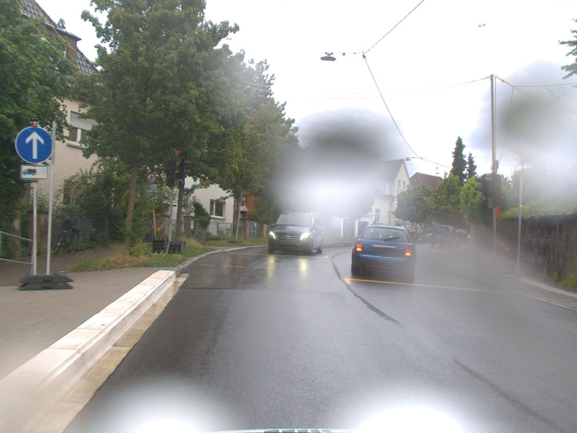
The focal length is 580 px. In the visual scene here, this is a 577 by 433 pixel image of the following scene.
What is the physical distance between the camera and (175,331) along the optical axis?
7.46 metres

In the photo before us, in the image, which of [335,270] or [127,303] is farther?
[335,270]

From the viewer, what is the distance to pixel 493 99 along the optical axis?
18.3m

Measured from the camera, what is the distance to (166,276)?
1182 cm

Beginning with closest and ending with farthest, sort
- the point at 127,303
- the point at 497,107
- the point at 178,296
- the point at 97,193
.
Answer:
the point at 127,303 → the point at 178,296 → the point at 497,107 → the point at 97,193

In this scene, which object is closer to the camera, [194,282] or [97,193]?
[194,282]

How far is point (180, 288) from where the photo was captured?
11669mm

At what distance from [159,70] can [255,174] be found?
18479 mm

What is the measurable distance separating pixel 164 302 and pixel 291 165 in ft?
92.4

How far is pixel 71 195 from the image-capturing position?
2449cm

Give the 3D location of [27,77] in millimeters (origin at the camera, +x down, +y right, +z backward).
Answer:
(-3596, -7076, -15634)

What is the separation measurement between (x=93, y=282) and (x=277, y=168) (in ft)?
76.5

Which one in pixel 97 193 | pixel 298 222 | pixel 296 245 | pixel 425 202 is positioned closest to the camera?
pixel 97 193

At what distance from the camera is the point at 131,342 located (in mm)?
6757

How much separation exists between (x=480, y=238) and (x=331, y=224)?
33371 mm

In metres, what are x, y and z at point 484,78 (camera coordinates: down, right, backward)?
(-4.15, 6.22, -18.50)

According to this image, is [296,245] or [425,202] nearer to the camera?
[296,245]

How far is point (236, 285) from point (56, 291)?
381 centimetres

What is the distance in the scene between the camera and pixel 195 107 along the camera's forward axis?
47.2 ft

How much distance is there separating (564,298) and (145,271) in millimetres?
9483

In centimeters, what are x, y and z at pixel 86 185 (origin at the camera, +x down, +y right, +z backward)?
(-119, -813, -2325)

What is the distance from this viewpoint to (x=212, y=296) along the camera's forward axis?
1069 centimetres

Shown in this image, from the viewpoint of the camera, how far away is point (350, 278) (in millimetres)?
14849
